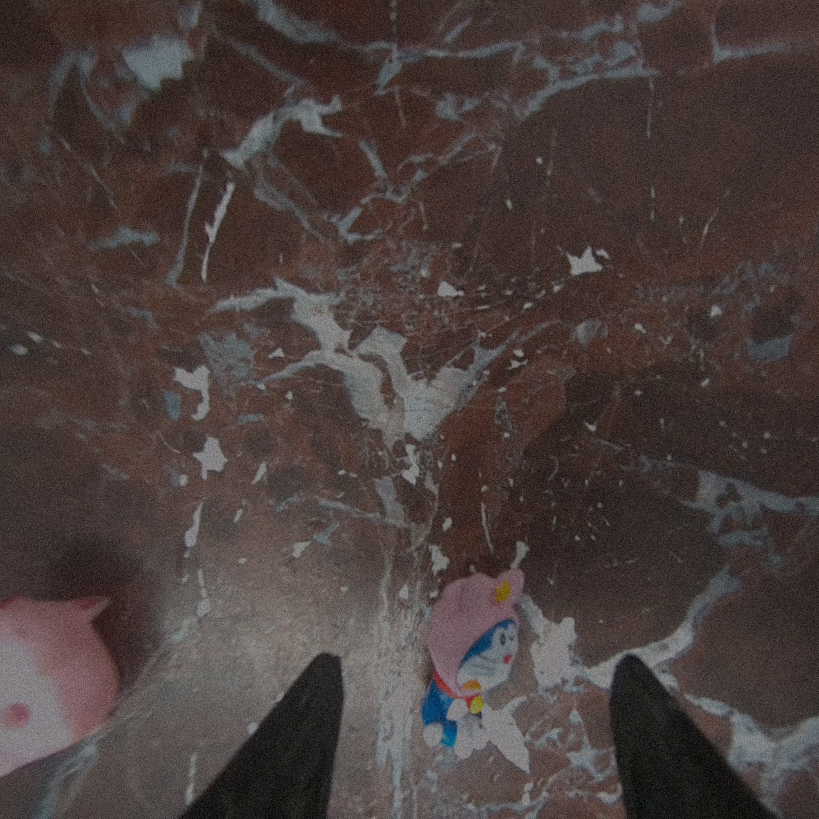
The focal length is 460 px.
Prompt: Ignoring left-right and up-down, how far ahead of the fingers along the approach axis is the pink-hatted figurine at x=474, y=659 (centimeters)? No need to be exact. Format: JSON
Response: {"answer_cm": 3}

